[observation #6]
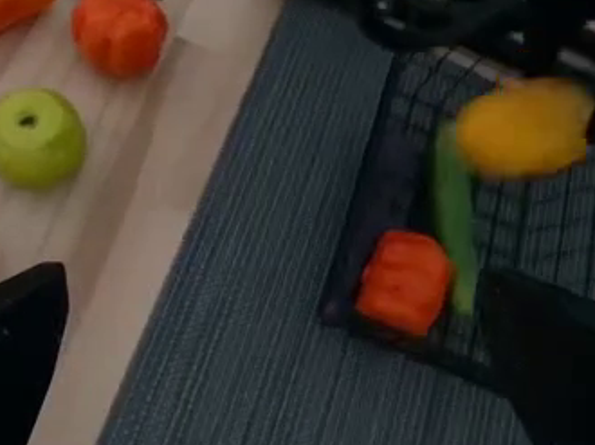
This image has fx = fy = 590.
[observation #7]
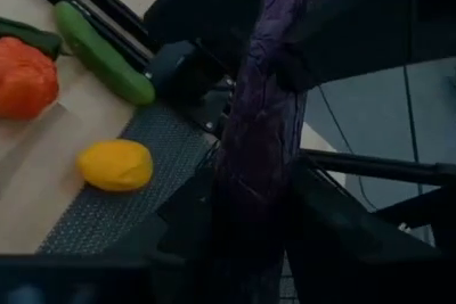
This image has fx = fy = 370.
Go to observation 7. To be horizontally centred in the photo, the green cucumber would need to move right.
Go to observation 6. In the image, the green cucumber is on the right.
